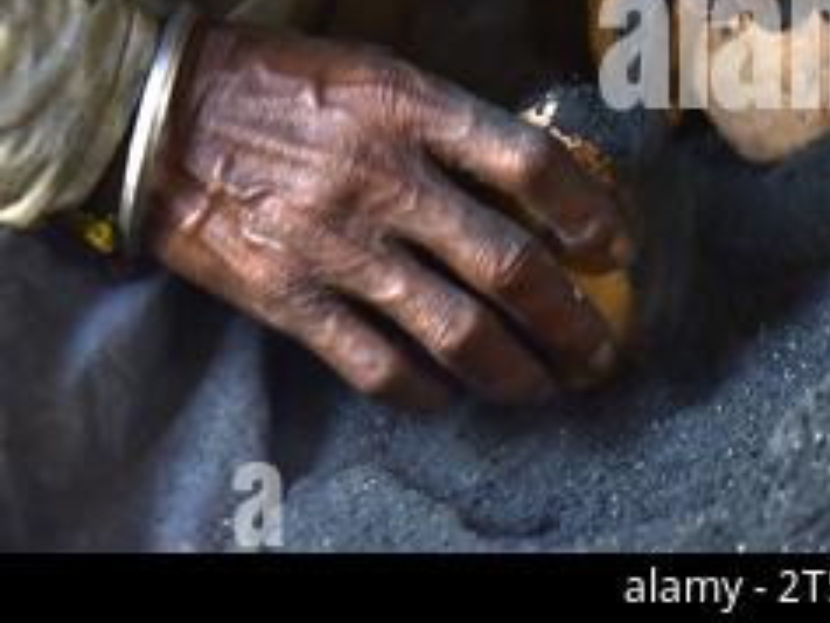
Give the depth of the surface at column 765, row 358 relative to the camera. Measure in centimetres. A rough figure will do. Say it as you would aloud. eighty-seven centimetres
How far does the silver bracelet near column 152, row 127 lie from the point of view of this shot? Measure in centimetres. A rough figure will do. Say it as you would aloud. eighty-six centimetres
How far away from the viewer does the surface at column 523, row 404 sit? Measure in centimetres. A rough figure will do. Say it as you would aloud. eighty-six centimetres
